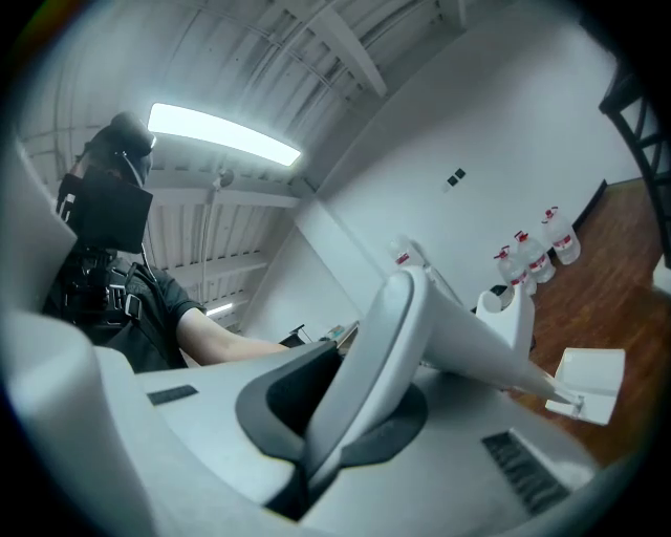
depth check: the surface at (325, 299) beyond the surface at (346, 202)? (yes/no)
Yes.
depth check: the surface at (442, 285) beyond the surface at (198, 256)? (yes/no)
No.
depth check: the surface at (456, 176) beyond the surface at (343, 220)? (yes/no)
No.
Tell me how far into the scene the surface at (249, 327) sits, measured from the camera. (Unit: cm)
473
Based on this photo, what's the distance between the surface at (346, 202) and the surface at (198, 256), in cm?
257
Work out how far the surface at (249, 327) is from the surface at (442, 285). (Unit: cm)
557
